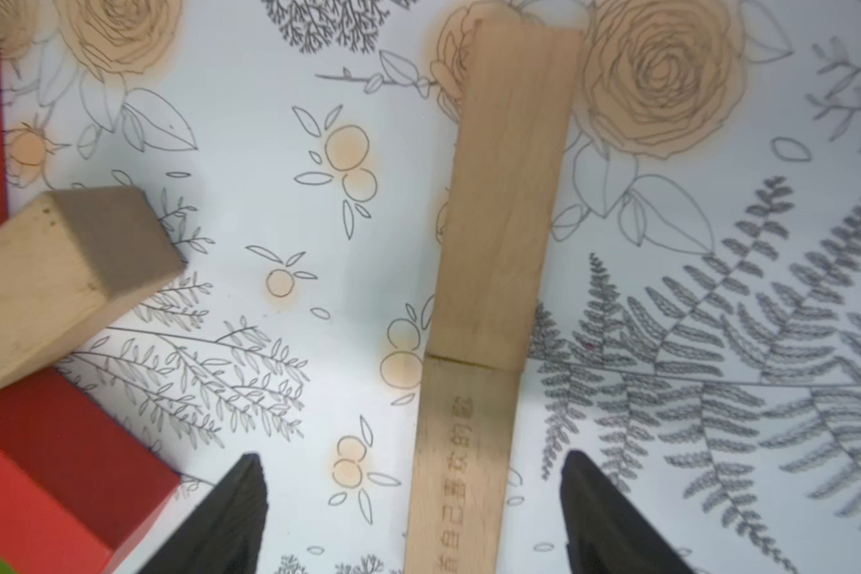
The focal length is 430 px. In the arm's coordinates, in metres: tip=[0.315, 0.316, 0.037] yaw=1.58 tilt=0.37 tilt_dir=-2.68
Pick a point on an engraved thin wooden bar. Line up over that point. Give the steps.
Engraved thin wooden bar: pixel (466, 475)
Going straight down, the gripper lands at: (420, 427)
Offset right in the picture ≈ 0.012 m
Offset up in the picture ≈ -0.012 m
Picture right, in the arm's axes = (cos(yaw), sin(yaw)) = (cos(1.58), sin(1.58)) = (-0.009, 1.000)
Picture up, in the arm's axes = (-sin(yaw), cos(yaw)) = (-1.000, -0.009)
Move = offset right × picture right + offset up × picture up = 0.012 × (-0.009, 1.000) + (-0.012) × (-1.000, -0.009) = (0.012, 0.012) m
Target = tip + move = (0.315, 0.316) + (0.012, 0.012) = (0.327, 0.328) m
Length of the move = √(0.012² + 0.012²) = 0.017 m
Already lined up (within 0.02 m)? 0.017 < 0.02, so yes
